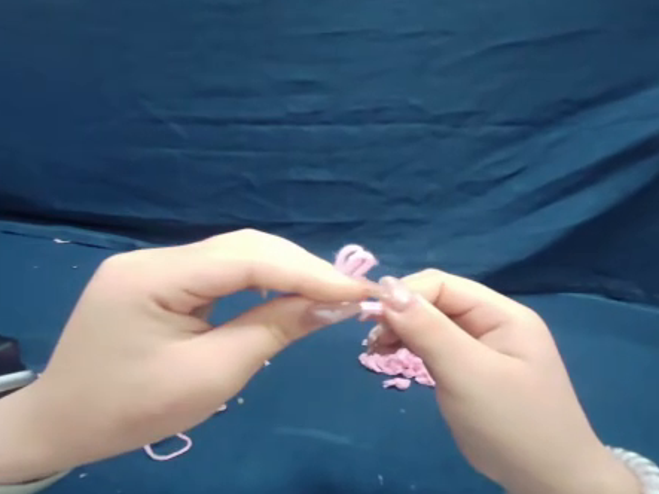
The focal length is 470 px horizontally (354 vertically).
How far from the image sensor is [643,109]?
0.597 meters

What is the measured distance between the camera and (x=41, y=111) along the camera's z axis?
0.702m

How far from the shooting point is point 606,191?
65.1cm

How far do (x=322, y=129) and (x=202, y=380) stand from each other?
0.602m

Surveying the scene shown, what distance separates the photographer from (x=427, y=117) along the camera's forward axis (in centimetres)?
64.4

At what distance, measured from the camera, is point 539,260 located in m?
0.773

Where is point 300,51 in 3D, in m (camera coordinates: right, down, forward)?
(-0.038, -0.342, 0.616)

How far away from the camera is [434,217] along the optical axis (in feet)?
2.349

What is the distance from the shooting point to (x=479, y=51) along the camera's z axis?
0.593 meters

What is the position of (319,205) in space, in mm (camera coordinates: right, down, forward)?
(-14, -86, 728)

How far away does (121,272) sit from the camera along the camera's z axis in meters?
0.137

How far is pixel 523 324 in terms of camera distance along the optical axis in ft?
0.586

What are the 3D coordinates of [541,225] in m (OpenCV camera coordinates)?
(0.313, -0.042, 0.683)
